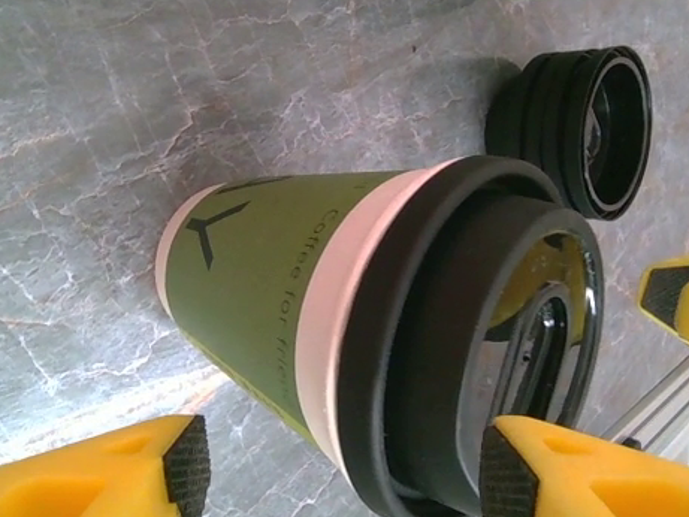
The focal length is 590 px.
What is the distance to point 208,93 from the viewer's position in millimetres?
205

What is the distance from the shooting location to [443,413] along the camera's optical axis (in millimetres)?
111

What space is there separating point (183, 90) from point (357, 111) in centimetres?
8.3

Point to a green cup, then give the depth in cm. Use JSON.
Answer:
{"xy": [269, 298], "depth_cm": 13.7}

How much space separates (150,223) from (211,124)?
0.136 ft

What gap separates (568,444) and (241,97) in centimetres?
17.3

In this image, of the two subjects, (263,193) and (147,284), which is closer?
(263,193)

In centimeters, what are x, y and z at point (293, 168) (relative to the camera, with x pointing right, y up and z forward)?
(-2.1, 3.7, 23.6)

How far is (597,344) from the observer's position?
0.535 ft

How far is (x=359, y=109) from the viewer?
10.05 inches

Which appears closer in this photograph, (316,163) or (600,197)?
(316,163)

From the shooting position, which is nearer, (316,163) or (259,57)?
(259,57)

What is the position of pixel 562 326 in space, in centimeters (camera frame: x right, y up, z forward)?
(5.5, -1.7, 15.1)

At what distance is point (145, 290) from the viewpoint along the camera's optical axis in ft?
0.666

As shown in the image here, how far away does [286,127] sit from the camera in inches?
9.08

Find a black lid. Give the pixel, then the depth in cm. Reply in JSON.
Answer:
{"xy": [464, 327], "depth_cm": 11.0}

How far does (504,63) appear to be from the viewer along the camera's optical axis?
32.2 cm

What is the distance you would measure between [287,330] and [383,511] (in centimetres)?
4.3

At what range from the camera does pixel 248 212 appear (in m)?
0.164
